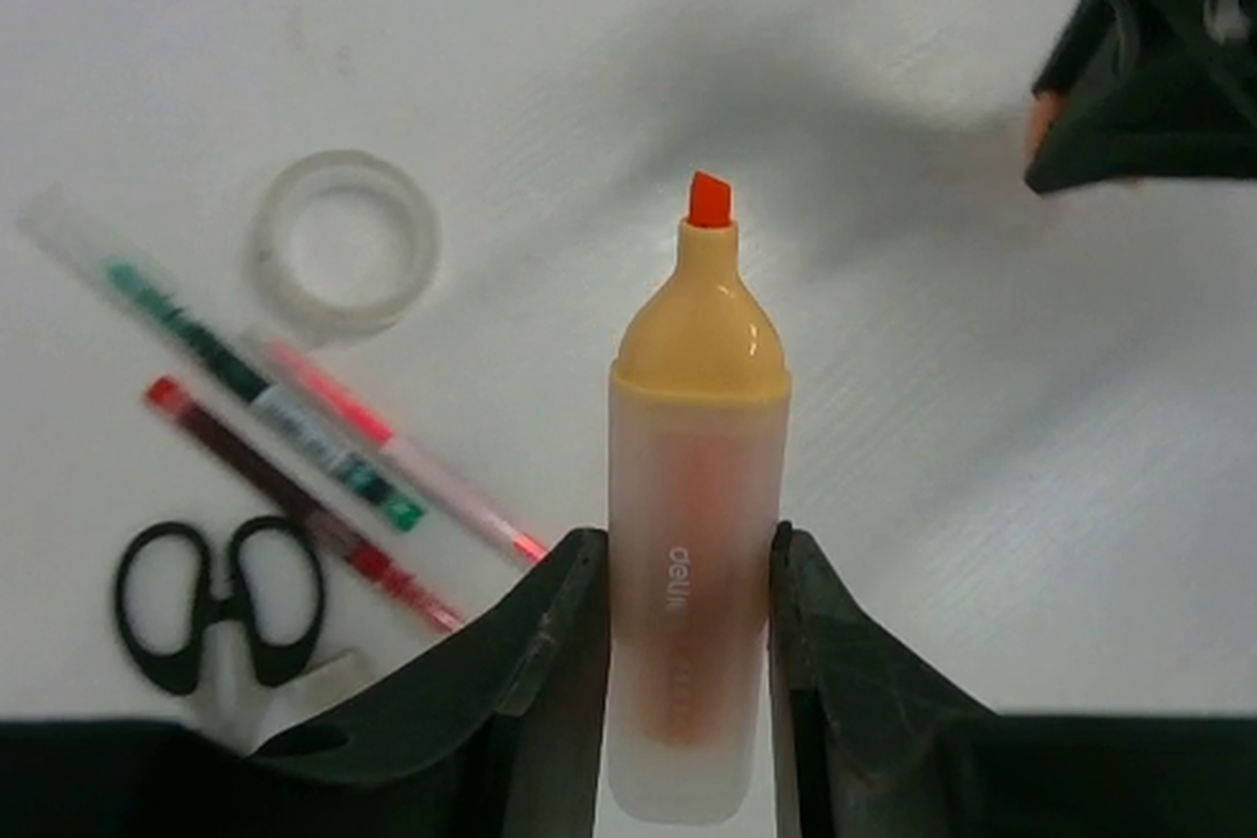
the orange highlighter camera range = 12.4 cm
the orange highlighter measured width = 2.3 cm
